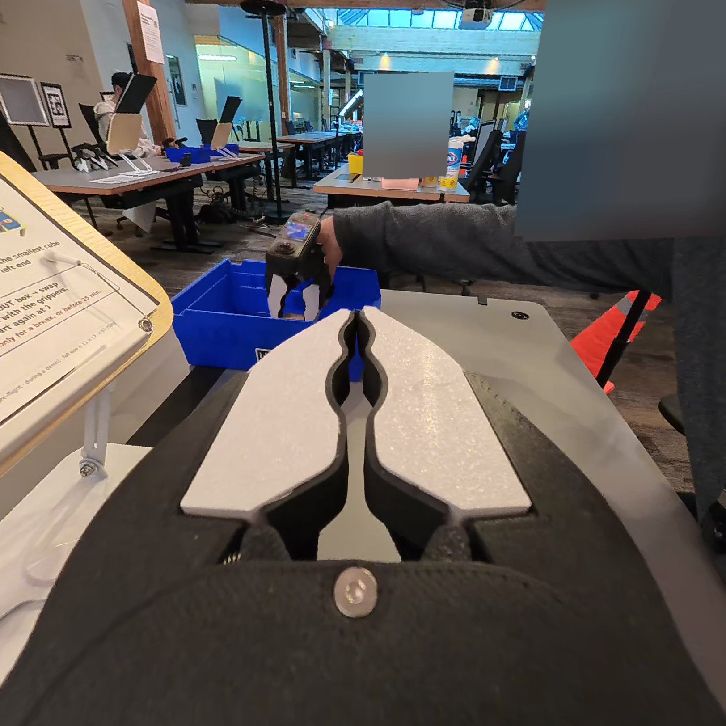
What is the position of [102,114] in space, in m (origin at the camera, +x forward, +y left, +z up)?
(2.761, 2.100, 2.015)

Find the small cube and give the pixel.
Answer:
[294,316]

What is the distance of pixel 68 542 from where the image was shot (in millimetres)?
317

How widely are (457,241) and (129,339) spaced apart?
1.372 feet

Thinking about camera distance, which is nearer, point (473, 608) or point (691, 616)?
point (473, 608)

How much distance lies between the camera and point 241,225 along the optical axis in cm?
389.2

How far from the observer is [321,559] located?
330 millimetres

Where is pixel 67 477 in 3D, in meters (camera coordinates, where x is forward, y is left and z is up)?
(0.378, 0.305, -0.117)

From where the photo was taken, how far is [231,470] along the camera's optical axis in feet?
0.230

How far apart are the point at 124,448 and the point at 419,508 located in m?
0.449

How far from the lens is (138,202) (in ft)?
6.847

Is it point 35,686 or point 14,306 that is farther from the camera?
point 14,306

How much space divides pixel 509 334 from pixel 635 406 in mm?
1425

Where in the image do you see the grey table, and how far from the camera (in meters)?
(510, 354), 0.613 meters

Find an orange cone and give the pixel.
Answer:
(612, 335)

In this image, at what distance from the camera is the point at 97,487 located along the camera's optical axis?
0.365m

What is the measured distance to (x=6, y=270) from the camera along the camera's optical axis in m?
0.255

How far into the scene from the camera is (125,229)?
360.9cm

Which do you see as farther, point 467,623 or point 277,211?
point 277,211

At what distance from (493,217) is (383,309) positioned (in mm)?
296

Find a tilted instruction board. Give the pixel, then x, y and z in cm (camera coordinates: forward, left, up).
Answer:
(22, 307), at (25.0, 24.0, 4.0)
